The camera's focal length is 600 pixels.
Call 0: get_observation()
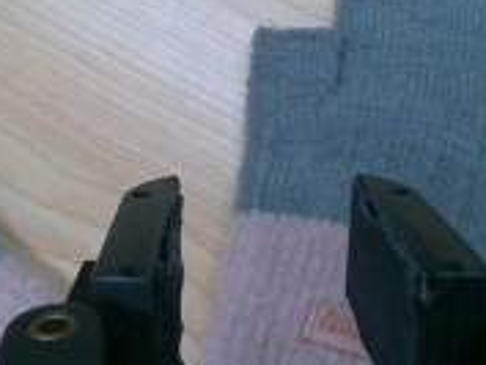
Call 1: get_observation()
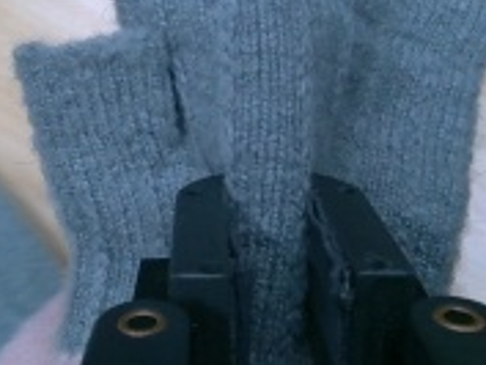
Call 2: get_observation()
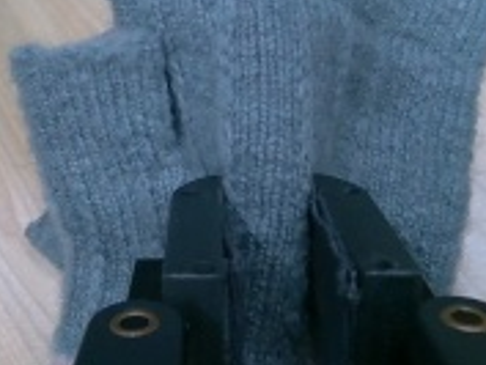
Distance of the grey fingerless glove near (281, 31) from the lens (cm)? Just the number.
9.8
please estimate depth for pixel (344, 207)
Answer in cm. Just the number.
9.2
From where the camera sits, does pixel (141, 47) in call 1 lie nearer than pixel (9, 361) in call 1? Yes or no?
yes
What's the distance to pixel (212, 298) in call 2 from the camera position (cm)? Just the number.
7.5
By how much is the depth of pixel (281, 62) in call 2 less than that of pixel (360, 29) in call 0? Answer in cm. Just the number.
10.0
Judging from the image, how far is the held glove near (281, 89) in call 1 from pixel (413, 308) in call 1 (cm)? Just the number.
4.3
